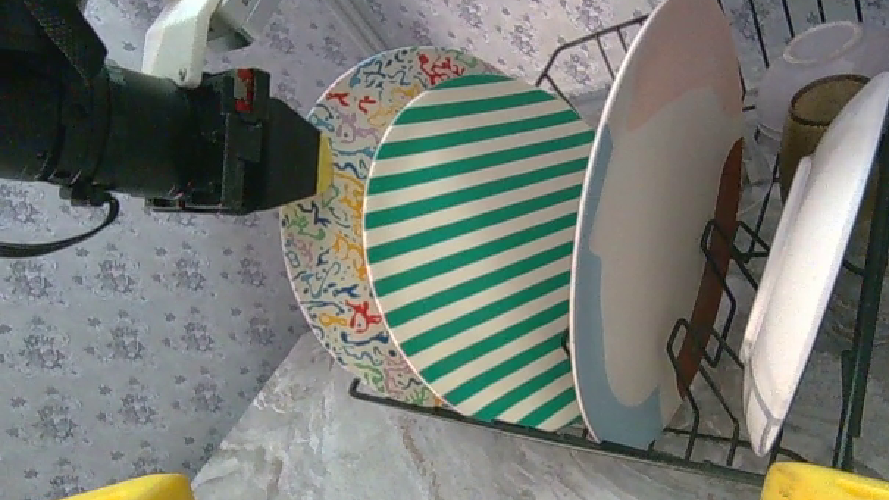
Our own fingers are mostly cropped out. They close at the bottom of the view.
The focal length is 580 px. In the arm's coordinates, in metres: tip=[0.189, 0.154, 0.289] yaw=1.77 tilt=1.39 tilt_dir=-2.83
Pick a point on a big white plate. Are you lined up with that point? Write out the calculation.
Big white plate: pixel (654, 219)
Spot straight below the gripper: below the image
Error right in the image ≈ 0.039 m
Error up in the image ≈ 0.199 m
Image right, in the arm's axes = (cos(yaw), sin(yaw)) = (cos(1.77), sin(1.77)) = (-0.198, 0.980)
Image up, in the arm's axes = (-sin(yaw), cos(yaw)) = (-0.980, -0.198)
Move = error right × image right + error up × image up = 0.039 × (-0.198, 0.980) + 0.199 × (-0.980, -0.198) = (-0.203, -0.001) m
Target = tip + move = (0.189, 0.154) + (-0.203, -0.001) = (-0.014, 0.153) m
Length of the move = √((-0.203)² + (-0.001)²) = 0.203 m
Lined up (within 0.02 m)? 0.203 ≥ 0.02, so no
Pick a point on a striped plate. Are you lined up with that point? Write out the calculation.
Striped plate: pixel (470, 249)
Spot straight below the gripper: below the image
Error right in the image ≈ -0.071 m
Error up in the image ≈ 0.258 m
Image right, in the arm's axes = (cos(yaw), sin(yaw)) = (cos(1.77), sin(1.77)) = (-0.198, 0.980)
Image up, in the arm's axes = (-sin(yaw), cos(yaw)) = (-0.980, -0.198)
Move = error right × image right + error up × image up = -0.071 × (-0.198, 0.980) + 0.258 × (-0.980, -0.198) = (-0.239, -0.121) m
Target = tip + move = (0.189, 0.154) + (-0.239, -0.121) = (-0.050, 0.033) m
Length of the move = √((-0.239)² + (-0.121)²) = 0.268 m
Lined up (within 0.02 m)? 0.268 ≥ 0.02, so no
